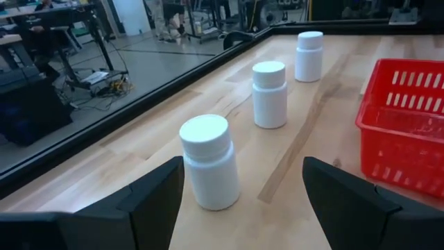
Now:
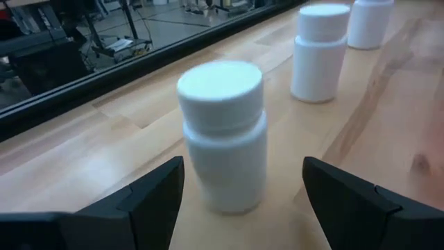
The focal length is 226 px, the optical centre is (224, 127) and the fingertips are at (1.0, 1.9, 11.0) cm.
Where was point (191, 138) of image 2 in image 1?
[190, 163]
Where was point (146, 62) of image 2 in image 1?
[137, 107]
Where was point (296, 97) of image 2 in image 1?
[258, 125]
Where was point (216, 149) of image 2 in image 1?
[205, 169]
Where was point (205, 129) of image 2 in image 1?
[198, 157]
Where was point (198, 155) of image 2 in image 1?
[194, 173]
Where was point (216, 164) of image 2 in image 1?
[206, 177]
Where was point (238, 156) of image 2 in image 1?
[218, 172]
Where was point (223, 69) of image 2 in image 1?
[205, 121]
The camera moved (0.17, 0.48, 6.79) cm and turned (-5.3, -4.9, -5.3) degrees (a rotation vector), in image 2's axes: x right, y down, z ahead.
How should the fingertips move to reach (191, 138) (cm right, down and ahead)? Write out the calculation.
Same point in image 1: (190, 163)
Lens distortion: small, but the shift is too small to rely on once the turn is undone
Depth: about 9.7 cm
Right of the camera = (x - centre x) * depth / focal length = (191 - 224) * 9.7 / 226 = -1.4 cm
Down from the camera = (y - centre y) * depth / focal length = (138 - 127) * 9.7 / 226 = 0.5 cm
Offset = (right, down, depth) - fingertips = (-1.4, 0.5, 9.7) - (1.0, 1.9, 11.0) = (-2.4, -1.4, -1.3) cm
Would closing now pinch that exact spot? maybe
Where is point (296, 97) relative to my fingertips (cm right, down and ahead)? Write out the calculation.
Same point in image 1: (258, 125)
Lens distortion: small
With the camera's turn undone = (258, 125) rotated by (5.3, 4.9, 5.3) degrees = (279, 108)
Disparity in x = 279 - 296 = -17 px
Pixels from centre = 279 - 224 = 55 px
Depth = (focal length * move right - pixels from centre * move ahead) / disparity = (226 * 0.17 - 55 * 6.79) / (-17) = (38.42 - 373.45) / (-17) = -335.03 / (-17) = 19.7 cm
Right of the camera = (x - centre x) * depth / focal length = (296 - 224) * 19.7 / 226 = 6.3 cm
Down from the camera = (y - centre y) * depth / focal length = (97 - 127) * 19.7 / 226 = -2.6 cm
Offset = (right, down, depth) - fingertips = (6.3, -2.6, 19.7) - (1.0, 1.9, 11.0) = (5.3, -4.5, 8.7) cm
Would closing now pinch that exact spot? no
